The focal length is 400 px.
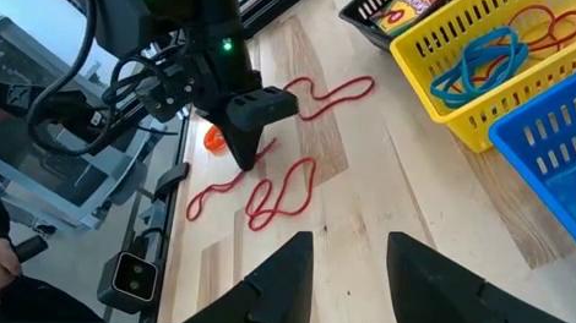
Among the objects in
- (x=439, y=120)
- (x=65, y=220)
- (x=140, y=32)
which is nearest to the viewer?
(x=439, y=120)

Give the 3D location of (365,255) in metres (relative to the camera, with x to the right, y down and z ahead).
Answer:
(0.057, 0.068, 0.285)

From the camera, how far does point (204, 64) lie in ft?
1.202

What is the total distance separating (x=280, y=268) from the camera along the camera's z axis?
8.0 cm

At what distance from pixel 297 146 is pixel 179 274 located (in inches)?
7.05

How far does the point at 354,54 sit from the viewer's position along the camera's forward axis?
1.499 ft

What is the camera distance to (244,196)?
16.68 inches

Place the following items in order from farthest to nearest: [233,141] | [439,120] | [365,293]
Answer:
1. [233,141]
2. [365,293]
3. [439,120]

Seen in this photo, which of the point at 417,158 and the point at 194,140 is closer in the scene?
the point at 417,158

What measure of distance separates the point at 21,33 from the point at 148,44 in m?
1.522

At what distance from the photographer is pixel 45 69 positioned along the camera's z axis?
1.598 m

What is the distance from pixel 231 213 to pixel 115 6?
0.215 metres

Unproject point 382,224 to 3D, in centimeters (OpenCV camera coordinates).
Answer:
(7.1, 4.7, 29.1)

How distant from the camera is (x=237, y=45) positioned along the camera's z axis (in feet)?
1.221

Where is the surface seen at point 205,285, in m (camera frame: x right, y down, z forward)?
(-0.078, 0.118, 0.376)

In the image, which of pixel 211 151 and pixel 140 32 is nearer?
pixel 140 32

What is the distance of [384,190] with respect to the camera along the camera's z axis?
1.020 feet

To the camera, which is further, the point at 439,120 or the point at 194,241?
the point at 194,241

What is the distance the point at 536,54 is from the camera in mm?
289

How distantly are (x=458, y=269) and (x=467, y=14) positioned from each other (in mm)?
286

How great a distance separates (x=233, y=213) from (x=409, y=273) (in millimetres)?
347

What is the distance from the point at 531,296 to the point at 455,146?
4.88 inches

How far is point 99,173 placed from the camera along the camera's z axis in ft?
5.531
